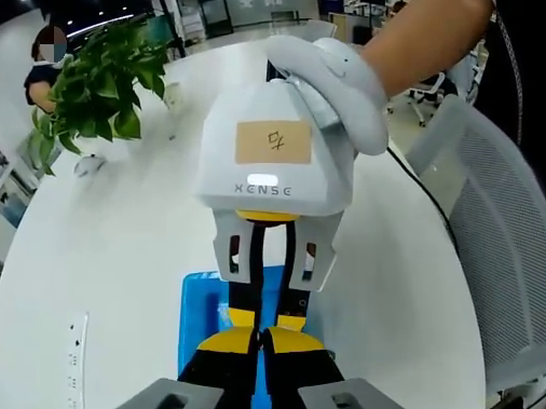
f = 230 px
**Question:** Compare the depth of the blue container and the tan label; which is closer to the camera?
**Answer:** The tan label is in front.

